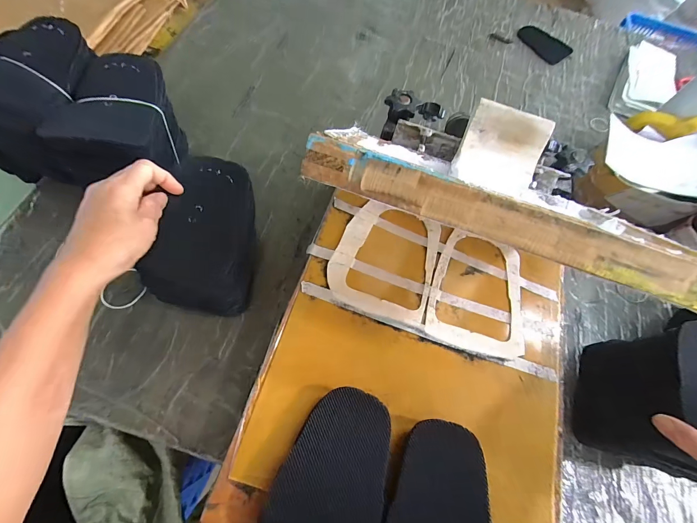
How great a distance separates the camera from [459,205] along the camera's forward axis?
214mm

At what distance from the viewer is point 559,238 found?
0.698 feet

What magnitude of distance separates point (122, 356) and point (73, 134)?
0.256 m

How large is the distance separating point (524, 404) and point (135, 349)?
1.597 ft

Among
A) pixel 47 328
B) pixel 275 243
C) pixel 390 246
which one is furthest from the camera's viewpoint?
pixel 390 246

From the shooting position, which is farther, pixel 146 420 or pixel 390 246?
pixel 390 246

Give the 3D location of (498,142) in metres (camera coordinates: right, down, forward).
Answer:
(0.187, -0.149, 0.396)

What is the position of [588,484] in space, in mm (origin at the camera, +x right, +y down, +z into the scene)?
(300, 279, 397)

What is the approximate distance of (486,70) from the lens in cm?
71.6

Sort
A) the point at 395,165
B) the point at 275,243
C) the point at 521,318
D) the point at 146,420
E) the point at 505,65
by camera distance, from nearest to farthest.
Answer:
the point at 395,165 < the point at 146,420 < the point at 521,318 < the point at 275,243 < the point at 505,65

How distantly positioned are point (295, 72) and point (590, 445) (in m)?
0.779

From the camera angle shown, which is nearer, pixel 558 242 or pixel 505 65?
pixel 558 242

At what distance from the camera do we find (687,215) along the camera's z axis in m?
0.514

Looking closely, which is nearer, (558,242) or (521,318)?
(558,242)

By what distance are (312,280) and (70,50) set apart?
1.321ft

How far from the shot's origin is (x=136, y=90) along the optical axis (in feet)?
1.235

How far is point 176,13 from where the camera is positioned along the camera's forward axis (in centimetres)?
66.9

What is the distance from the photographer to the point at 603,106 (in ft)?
2.368

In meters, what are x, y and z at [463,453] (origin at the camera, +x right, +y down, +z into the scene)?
(0.119, 0.198, 0.326)

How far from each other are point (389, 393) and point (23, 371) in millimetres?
328

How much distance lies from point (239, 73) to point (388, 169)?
22.08 inches

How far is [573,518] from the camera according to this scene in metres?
0.379

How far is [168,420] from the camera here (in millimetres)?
367
